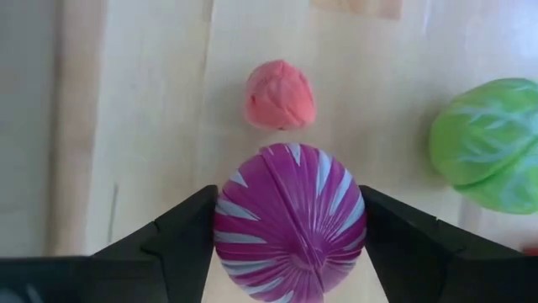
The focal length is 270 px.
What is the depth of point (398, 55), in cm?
13.0
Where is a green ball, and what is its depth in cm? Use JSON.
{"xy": [493, 144], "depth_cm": 9.4}
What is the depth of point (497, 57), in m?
0.133
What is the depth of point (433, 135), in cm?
11.9
